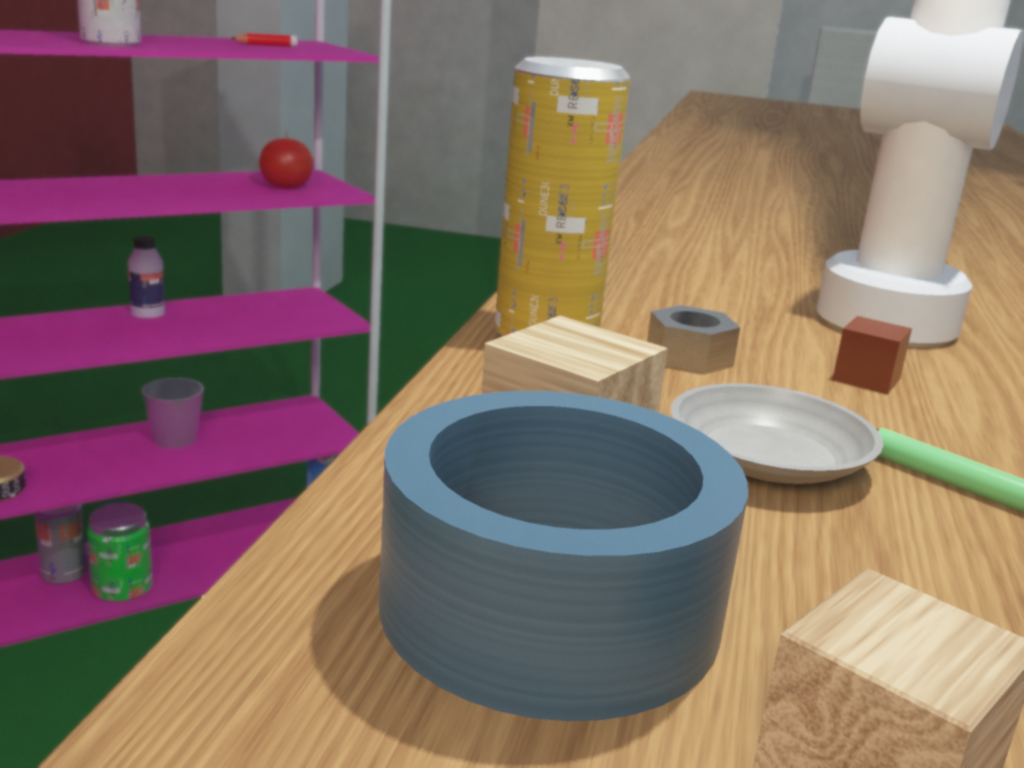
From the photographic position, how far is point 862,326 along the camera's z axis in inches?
19.81

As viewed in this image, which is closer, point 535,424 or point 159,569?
point 535,424

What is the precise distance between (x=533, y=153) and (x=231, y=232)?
7.944 ft

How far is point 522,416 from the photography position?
0.326 m

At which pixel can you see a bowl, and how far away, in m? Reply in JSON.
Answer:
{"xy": [780, 431], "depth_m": 0.434}

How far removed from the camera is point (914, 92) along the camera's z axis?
52.9cm

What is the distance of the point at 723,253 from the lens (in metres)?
0.726

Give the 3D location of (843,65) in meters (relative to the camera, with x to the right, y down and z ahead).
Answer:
(0.844, -0.810, 2.672)

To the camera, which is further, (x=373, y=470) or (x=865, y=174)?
(x=865, y=174)

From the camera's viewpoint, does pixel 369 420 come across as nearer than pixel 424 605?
No

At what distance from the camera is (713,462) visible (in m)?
0.298

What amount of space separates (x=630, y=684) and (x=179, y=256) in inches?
128.66

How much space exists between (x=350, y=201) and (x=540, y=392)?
4.067 feet

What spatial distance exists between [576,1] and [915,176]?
1831 millimetres

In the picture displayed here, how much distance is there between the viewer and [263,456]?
162.3 cm

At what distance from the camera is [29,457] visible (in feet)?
5.111

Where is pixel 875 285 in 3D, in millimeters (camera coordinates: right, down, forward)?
(193, -52, 557)

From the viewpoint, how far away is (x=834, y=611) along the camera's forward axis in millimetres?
242
